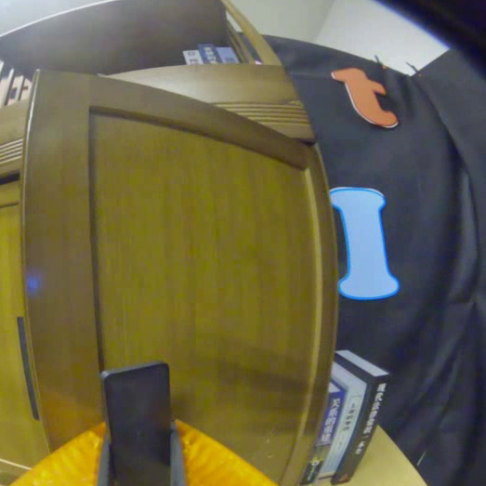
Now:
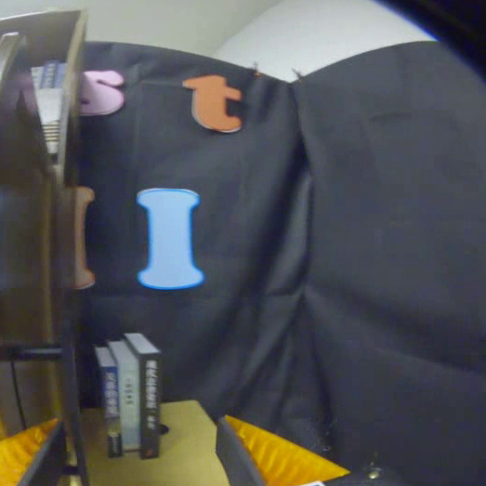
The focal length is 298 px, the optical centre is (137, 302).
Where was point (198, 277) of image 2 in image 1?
[394, 285]
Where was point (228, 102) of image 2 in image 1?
[377, 96]
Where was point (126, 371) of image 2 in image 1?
[354, 396]
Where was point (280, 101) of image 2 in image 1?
[416, 96]
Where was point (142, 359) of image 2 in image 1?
[374, 382]
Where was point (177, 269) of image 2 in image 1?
[375, 277]
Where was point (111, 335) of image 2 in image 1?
hidden
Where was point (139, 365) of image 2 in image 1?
[368, 389]
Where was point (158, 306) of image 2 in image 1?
[357, 318]
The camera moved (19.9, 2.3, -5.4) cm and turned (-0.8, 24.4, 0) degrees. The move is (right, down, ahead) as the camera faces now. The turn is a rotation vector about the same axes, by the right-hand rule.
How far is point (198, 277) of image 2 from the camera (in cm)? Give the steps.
Same point in image 1: (394, 285)
Lens distortion: too large to triangulate
Estimated depth ≈ 83.7 cm
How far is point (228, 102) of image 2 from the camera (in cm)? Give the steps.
Same point in image 1: (377, 96)
Lens distortion: too large to triangulate
Estimated depth ≈ 78.5 cm
